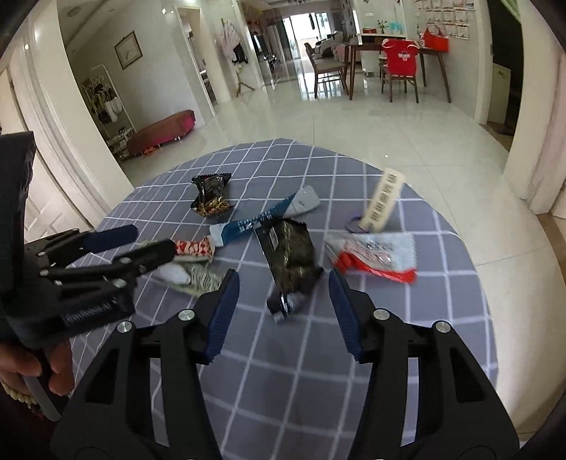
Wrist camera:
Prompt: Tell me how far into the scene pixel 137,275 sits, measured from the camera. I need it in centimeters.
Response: About 12.2 cm from the camera.

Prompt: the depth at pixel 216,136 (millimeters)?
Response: About 2256 mm from the camera.

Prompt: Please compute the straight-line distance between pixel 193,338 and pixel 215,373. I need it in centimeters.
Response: They're about 6.9 cm apart.

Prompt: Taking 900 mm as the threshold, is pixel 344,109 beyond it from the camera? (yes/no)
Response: Yes

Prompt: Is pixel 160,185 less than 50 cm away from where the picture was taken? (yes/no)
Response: Yes

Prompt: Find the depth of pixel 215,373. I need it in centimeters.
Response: Pixel 215,373 sits about 10.7 cm away.

